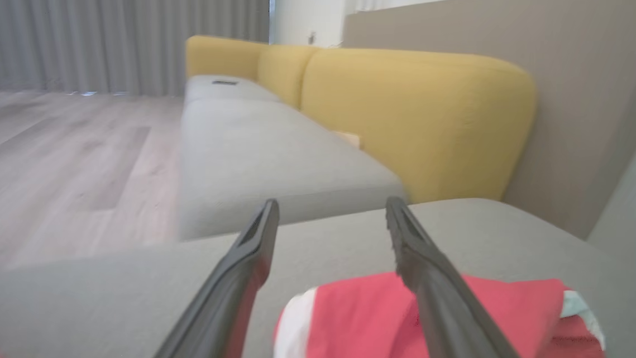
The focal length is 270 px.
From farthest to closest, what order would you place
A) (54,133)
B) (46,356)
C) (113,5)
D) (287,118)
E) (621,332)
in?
(113,5) > (54,133) > (287,118) > (621,332) > (46,356)

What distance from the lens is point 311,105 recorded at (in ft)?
4.832

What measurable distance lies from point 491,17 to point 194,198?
1020 millimetres

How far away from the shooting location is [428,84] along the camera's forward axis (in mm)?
725

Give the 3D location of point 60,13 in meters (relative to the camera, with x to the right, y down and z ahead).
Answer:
(-2.478, -1.593, 2.589)

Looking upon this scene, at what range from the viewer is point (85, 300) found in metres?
0.263

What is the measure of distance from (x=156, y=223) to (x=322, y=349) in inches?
39.19

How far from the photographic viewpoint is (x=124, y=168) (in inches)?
53.92

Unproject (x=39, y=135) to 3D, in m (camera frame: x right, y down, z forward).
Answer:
(-1.691, -0.265, 1.652)

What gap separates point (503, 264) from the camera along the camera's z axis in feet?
1.201

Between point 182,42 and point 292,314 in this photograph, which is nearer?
point 292,314

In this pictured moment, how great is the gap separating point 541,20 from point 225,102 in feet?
3.923

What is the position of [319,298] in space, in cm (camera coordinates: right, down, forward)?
(0.1, 10.2, 23.0)

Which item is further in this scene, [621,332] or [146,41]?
[146,41]

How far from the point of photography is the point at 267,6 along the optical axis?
129.09 inches

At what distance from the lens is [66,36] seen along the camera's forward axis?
8.778 ft

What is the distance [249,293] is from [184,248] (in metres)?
0.320

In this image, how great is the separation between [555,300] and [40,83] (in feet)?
13.359

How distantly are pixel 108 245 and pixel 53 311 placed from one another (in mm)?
752

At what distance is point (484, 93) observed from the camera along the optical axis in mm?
625

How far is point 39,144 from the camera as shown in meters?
1.529

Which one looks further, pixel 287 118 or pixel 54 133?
pixel 54 133

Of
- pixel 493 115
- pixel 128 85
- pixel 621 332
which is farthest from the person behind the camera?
pixel 128 85
